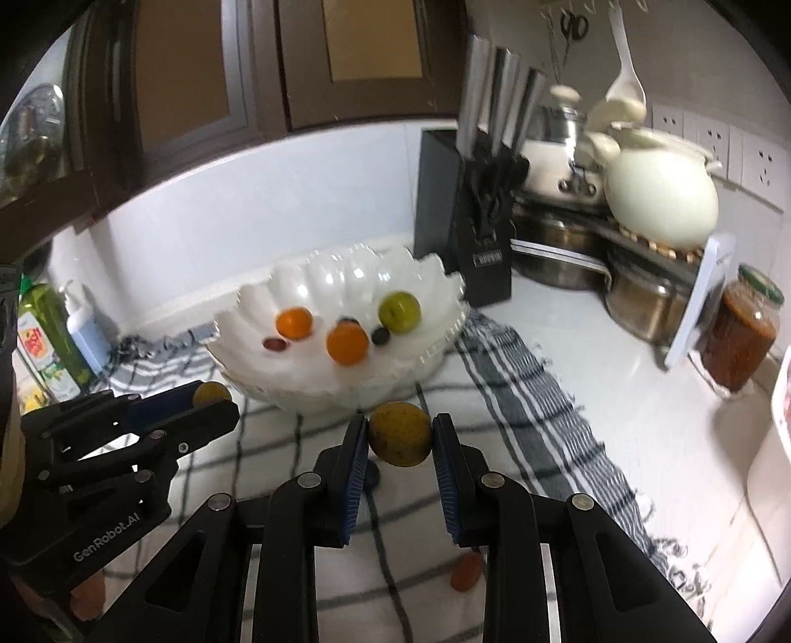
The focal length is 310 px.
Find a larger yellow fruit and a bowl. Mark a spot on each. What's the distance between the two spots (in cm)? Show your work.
Larger yellow fruit: pixel (400, 434), depth ≈ 11.2 cm
Bowl: pixel (445, 297), depth ≈ 33.5 cm
Gap across the image ≈ 9.7 cm
Depth gap = 33.5 − 11.2 = 22.3 cm
Total distance = √(gap across the image² + depth gap²) = √(9.7² + 22.3²) = 24.3 cm
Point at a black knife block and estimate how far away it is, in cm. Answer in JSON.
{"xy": [462, 213], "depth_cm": 32.2}
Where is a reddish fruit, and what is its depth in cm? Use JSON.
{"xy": [466, 570], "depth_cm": 14.9}
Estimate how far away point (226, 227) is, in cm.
38.9
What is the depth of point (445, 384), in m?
0.30
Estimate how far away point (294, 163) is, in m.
0.38
